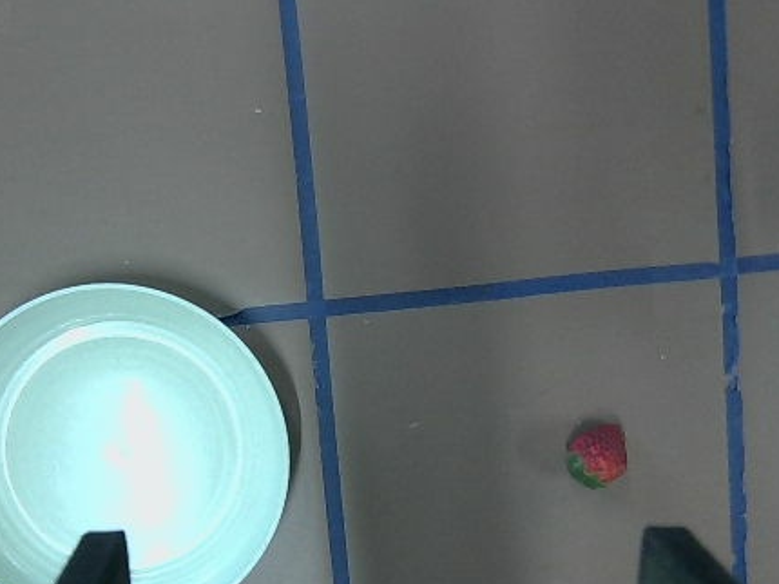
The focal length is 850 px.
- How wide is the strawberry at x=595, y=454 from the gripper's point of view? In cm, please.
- It measures about 3.1 cm.
